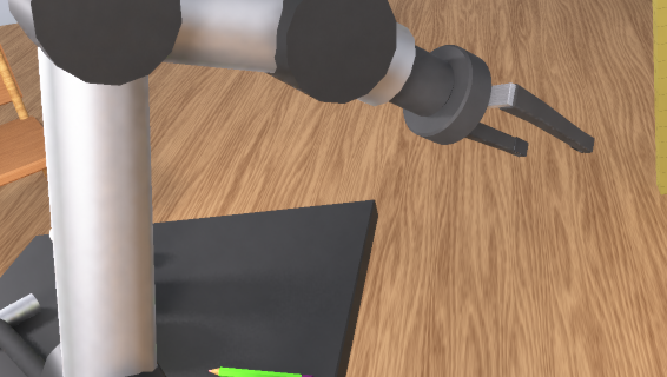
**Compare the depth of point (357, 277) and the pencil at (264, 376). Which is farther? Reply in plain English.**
It's point (357, 277).

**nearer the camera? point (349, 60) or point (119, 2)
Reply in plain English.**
It looks like point (119, 2) is nearer.

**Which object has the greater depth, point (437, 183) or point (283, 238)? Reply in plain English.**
Point (437, 183) is more distant.

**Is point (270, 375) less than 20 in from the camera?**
no

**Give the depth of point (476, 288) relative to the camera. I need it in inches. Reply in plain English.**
The depth is 81.9 in.

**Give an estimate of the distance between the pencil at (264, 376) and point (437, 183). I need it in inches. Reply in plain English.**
The distance is about 71.4 in.

